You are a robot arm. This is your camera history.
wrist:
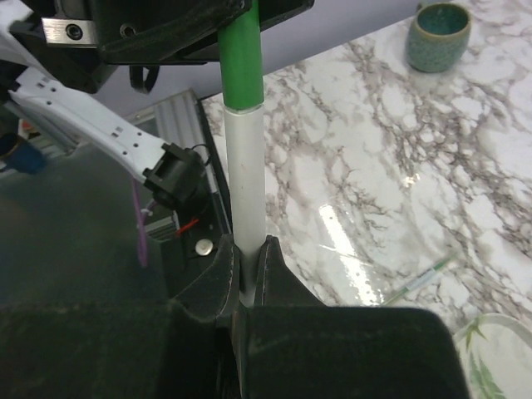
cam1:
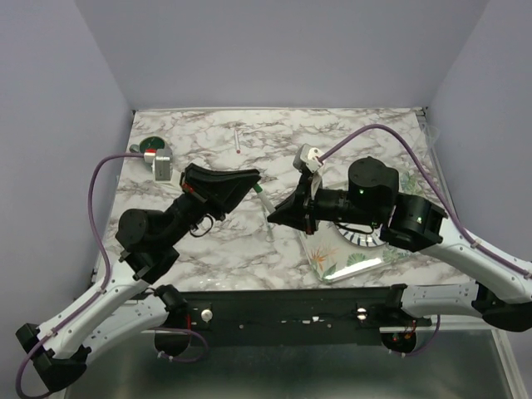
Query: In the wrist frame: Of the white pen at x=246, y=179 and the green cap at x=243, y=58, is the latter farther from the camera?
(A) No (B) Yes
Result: A
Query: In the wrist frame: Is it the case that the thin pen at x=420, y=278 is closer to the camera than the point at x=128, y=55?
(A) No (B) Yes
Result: A
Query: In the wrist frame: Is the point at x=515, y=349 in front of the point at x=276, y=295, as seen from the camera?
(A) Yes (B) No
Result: B
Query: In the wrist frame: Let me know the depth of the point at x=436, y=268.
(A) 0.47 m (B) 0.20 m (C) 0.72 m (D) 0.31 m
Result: A
